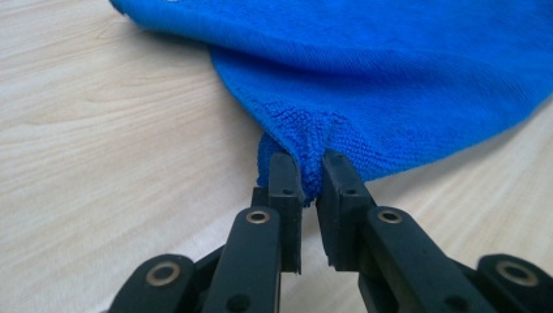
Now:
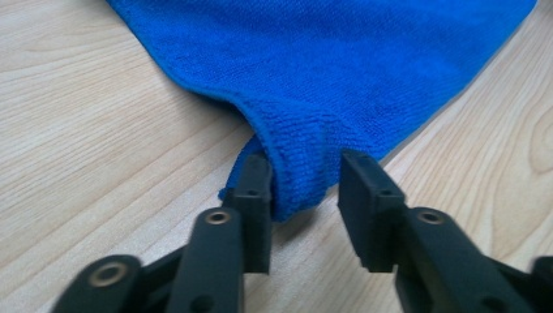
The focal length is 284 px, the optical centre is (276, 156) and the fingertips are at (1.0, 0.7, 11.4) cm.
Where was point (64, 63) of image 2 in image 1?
[119, 115]
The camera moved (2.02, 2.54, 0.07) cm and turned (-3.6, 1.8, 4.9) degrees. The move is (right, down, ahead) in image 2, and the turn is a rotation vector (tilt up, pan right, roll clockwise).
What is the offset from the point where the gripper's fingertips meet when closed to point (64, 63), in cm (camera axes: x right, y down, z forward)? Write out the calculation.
Match in image 1: (119, 115)
Lens distortion: small
Without the rotation = (119, 115) rotated by (3.6, -1.8, -4.9) degrees = (102, 110)
Parallax in y = 110 - 63 = 47 px
Pixels from centre = 110 - 156 = -46 px
Depth = (focal length * move down - pixels from centre * move ahead) / parallax = (284 * 2.54 - (-46) * 0.07) / 47 = (721.36 - (-3.22)) / 47 = 724.58 / 47 = 15.4 cm
Right of the camera ~ -11.7 cm
Down from the camera ~ -5.1 cm
Offset = (right, down, depth) - fingertips = (-11.7, -5.1, 15.4) - (1.0, 0.7, 11.4) = (-12.7, -5.8, 4.0) cm
Between the fingers? no
